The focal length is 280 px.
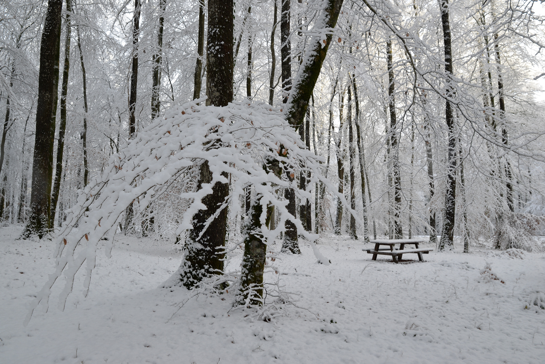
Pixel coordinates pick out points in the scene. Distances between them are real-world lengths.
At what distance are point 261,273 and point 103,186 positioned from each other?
242 cm

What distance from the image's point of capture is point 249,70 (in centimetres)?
1017

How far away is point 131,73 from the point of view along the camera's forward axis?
10.8 metres

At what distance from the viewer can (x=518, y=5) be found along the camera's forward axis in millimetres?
3705

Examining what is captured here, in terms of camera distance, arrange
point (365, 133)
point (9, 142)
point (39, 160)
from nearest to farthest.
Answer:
1. point (39, 160)
2. point (365, 133)
3. point (9, 142)

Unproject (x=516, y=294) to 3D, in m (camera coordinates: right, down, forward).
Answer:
(4.34, 1.99, 4.92)

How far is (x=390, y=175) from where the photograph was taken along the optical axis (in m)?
8.83

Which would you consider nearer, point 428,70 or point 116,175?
point 116,175

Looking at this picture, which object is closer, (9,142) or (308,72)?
(308,72)

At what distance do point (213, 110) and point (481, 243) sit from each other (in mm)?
16470

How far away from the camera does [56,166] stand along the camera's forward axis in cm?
971

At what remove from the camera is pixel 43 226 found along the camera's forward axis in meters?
7.44

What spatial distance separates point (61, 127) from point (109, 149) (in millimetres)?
8450

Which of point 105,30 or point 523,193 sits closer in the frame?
point 523,193

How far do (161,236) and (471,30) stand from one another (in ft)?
32.9

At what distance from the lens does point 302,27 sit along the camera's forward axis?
16.5 ft

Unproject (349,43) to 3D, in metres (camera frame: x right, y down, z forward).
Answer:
(1.27, -2.30, 4.60)

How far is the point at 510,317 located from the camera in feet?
13.1

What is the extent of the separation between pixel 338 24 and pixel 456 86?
2.30 m

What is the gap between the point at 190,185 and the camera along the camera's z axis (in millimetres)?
5871

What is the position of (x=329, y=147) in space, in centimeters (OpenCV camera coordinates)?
(344, -209, 1670)

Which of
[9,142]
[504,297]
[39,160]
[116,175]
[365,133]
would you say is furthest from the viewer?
[9,142]

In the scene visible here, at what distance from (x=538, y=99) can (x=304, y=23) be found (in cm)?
1518
